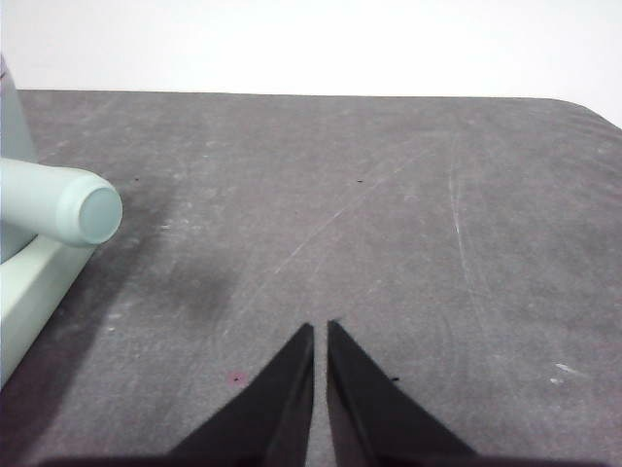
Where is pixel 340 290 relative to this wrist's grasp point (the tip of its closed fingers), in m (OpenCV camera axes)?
(0.015, 0.012, 0.190)

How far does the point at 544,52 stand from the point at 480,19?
0.113 m

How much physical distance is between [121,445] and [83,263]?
0.130 metres

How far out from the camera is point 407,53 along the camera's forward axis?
65.7 centimetres

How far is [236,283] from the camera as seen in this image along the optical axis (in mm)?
315

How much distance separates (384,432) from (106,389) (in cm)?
21.7

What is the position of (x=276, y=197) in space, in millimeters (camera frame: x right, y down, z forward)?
(-41, -34, 420)

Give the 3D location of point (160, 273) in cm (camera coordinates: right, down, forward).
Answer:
(-11.5, 3.0, 32.1)

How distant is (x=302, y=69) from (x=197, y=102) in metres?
0.165

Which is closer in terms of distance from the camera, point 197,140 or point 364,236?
point 364,236

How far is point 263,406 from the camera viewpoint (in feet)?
0.260

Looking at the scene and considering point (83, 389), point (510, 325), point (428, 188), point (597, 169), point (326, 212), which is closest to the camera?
point (83, 389)

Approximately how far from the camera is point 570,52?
656mm

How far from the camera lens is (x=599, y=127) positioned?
60.8 cm

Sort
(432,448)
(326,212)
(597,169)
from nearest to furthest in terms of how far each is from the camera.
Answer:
(432,448) < (326,212) < (597,169)

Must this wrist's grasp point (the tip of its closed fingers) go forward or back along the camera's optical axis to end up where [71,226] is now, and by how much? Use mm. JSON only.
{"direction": "forward", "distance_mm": 55}

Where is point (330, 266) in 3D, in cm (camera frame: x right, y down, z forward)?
(0.9, 2.6, 33.4)

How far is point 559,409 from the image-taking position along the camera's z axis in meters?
0.240

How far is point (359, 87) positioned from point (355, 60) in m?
0.039

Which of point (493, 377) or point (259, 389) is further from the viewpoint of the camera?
point (493, 377)

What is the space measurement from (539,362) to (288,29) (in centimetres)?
55.6

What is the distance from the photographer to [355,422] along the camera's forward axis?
7.7 centimetres

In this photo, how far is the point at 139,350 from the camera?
262 mm

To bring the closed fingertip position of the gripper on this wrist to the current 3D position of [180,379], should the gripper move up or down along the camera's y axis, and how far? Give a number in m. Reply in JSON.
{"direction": "down", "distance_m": 0.053}

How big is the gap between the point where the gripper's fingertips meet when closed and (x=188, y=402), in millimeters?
146

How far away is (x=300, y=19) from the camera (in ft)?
2.074

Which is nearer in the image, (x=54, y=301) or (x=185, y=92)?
(x=54, y=301)
